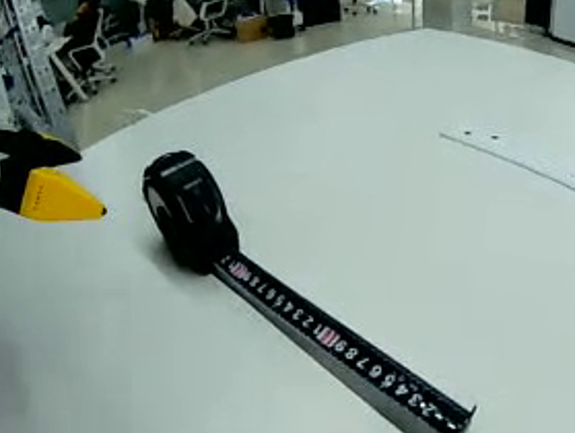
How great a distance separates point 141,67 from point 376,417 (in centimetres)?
535.2

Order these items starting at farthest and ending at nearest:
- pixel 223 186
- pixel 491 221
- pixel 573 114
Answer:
pixel 573 114
pixel 223 186
pixel 491 221

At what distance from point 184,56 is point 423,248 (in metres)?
5.067

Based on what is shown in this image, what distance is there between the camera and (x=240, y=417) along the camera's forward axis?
23.5 centimetres

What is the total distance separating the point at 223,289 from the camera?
0.330 m

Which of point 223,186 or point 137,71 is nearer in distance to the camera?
point 223,186

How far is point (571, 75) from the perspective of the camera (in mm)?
721

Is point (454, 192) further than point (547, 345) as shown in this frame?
Yes

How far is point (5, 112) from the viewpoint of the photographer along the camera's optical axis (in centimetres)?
109.8

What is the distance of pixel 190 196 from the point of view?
1.060 ft

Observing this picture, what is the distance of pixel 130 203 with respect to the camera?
473 mm

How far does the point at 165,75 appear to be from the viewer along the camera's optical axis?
4.260 meters

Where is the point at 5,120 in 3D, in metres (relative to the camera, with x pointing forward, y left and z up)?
(1.075, 0.816, 0.327)

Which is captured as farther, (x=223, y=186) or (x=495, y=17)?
(x=495, y=17)

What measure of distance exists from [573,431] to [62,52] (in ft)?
16.527

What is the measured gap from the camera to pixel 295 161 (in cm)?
48.5

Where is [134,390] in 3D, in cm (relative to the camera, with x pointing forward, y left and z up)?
(26.2, 10.3, -11.1)

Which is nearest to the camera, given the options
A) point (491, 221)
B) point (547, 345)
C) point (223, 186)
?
point (547, 345)

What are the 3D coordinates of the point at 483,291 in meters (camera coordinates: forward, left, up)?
(0.289, -0.140, -0.050)

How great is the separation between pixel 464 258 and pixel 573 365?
0.120 m

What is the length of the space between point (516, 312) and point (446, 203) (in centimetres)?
13.9

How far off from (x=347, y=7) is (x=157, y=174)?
5.957m

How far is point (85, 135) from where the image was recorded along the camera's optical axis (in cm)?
325.8
